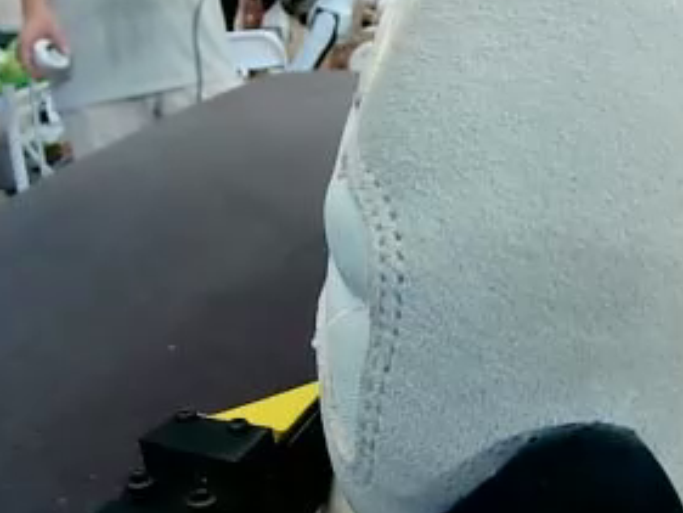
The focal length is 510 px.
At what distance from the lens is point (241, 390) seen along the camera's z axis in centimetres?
16.7

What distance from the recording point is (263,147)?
435 millimetres

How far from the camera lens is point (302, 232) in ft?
0.903

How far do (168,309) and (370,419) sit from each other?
170 mm

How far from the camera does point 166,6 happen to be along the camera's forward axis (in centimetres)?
84.6

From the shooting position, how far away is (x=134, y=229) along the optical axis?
29.4 cm

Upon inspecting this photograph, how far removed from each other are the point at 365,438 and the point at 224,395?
0.110 metres

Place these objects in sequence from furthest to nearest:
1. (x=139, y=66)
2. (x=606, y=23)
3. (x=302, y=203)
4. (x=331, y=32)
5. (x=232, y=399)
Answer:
(x=331, y=32), (x=139, y=66), (x=302, y=203), (x=232, y=399), (x=606, y=23)

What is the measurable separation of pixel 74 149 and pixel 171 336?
2.641 ft

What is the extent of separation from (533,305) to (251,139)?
0.432 metres

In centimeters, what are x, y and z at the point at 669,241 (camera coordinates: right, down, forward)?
(3.7, -0.1, 5.0)

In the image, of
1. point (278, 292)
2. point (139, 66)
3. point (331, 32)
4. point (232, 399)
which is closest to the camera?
point (232, 399)

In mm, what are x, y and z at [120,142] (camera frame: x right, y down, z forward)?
(-240, -108, 495)

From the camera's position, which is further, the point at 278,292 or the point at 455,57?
the point at 278,292

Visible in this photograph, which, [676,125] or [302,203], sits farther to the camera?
[302,203]

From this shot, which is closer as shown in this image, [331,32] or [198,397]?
[198,397]

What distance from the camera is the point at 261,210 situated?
30.9 centimetres

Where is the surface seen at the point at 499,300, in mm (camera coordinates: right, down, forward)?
(18, 5, 57)

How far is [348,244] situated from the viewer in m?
0.066

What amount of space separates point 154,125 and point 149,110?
395 millimetres

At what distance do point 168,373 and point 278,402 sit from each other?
0.089 metres

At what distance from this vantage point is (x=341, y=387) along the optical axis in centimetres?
7.0

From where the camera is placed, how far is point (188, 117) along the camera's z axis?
0.572m
